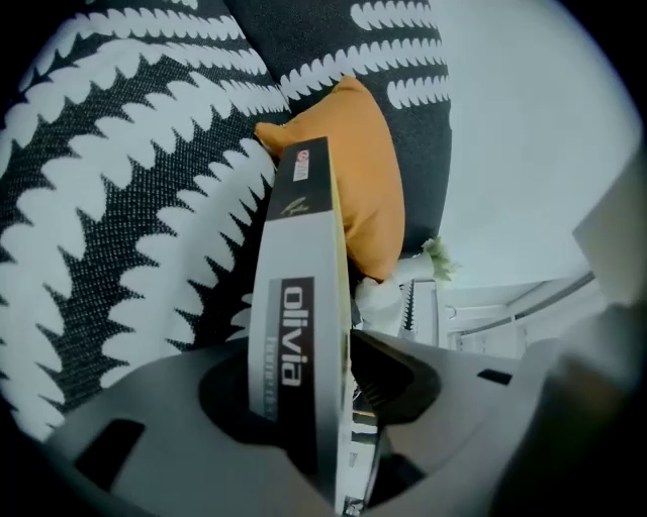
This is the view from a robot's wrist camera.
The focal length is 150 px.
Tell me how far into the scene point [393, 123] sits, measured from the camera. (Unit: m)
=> roughly 0.222 meters
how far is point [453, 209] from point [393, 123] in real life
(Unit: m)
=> roughly 0.415 meters
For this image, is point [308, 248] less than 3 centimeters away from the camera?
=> nope
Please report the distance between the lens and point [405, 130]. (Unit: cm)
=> roughly 23.5 centimeters
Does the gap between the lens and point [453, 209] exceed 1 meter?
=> nope
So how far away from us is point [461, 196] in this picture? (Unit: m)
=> roughly 0.394 meters
